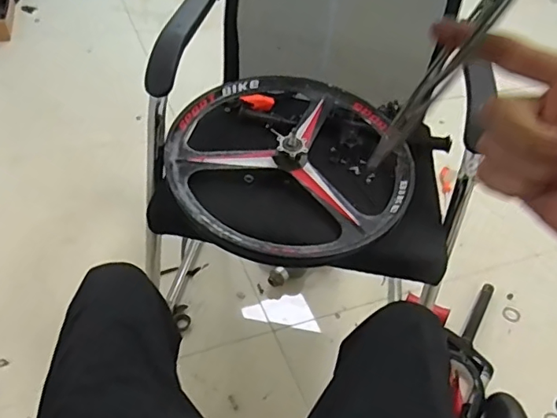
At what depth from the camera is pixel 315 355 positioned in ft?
3.940

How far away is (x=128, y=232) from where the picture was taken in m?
1.350

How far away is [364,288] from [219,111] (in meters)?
0.582

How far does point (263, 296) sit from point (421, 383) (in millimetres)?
738

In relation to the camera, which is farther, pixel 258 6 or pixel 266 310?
pixel 258 6

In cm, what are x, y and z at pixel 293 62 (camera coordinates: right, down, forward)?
(7.0, -67.1, 244.9)

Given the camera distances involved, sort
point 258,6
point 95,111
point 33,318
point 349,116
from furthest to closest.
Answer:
point 258,6, point 95,111, point 33,318, point 349,116

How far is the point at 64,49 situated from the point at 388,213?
64.49 inches

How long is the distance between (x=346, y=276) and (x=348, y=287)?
0.124ft

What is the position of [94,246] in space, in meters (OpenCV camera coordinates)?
(-0.456, 0.092, 1.324)

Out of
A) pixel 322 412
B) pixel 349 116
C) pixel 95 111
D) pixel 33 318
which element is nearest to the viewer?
pixel 322 412

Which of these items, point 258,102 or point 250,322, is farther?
point 250,322

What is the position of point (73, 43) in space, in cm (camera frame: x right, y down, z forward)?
(-79.3, -64.1, 207.1)

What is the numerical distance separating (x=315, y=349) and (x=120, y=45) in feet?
5.091

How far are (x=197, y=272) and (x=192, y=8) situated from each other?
647 millimetres

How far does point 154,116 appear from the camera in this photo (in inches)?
33.37

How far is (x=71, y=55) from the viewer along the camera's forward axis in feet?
6.455

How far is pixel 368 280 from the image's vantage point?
134.3 centimetres

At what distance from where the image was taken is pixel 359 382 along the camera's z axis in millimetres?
601

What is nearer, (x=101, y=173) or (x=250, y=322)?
(x=250, y=322)

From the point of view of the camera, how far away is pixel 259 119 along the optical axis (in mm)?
1009

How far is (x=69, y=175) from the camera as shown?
57.14 inches

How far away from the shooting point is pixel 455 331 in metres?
1.307
